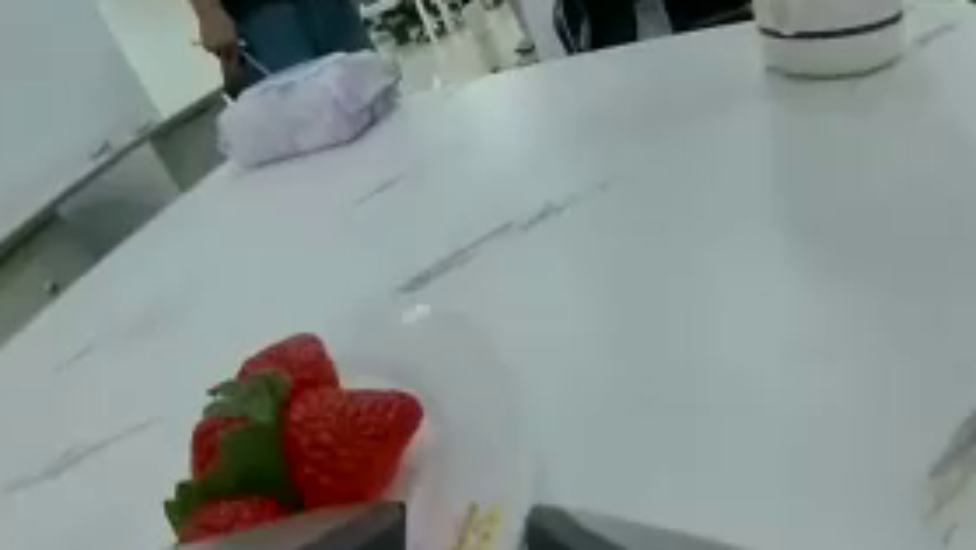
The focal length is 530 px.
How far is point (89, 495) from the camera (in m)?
0.182
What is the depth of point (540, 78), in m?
0.409
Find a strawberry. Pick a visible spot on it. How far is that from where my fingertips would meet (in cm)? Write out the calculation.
Where the fingertips would meet: at (422, 500), depth ~ 10.7 cm
Strawberry: at (341, 439), depth ~ 13.6 cm
Forward = object depth - fingertip depth = 13.6 - 10.7 = 2.9 cm
Right of the fingertips ~ -2.4 cm
Down from the fingertips ~ -0.3 cm
Distance = sqrt(forward**2 + right**2 + down**2) = sqrt(2.9**2 + (-2.4)**2 + (-0.3)**2) = 3.8 cm
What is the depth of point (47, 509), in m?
0.182
